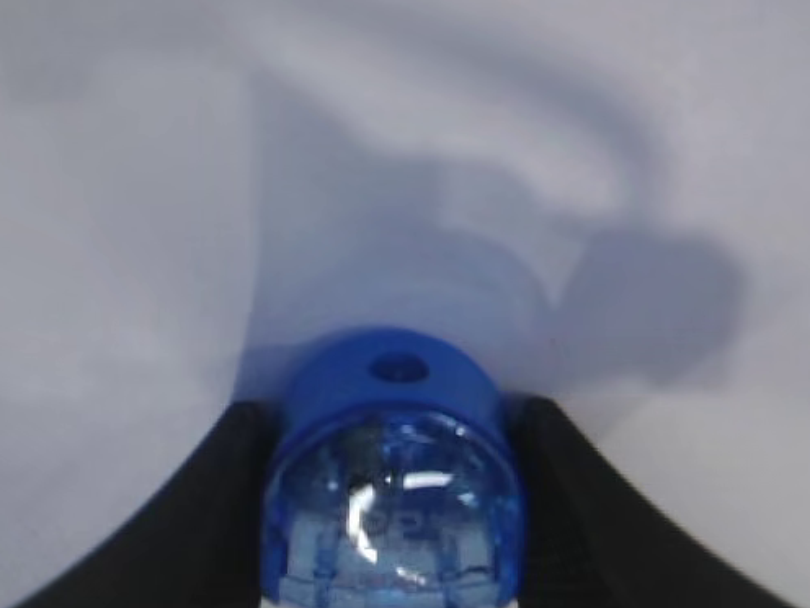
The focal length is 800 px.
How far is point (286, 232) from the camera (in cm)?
10.8
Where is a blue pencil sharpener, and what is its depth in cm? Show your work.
Location: (392, 489)
Opposite edges: (272, 470), (518, 481)
Size in pixels = sqrt((518 - 272)**2 + (481 - 470)**2) = 246 px
Physical size ~ 3.1 cm
Depth = focal length * physical size / size in pixels = 800 * 3.1 / 246 = 10.1 cm
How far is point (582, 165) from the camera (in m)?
0.104
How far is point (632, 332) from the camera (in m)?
0.114
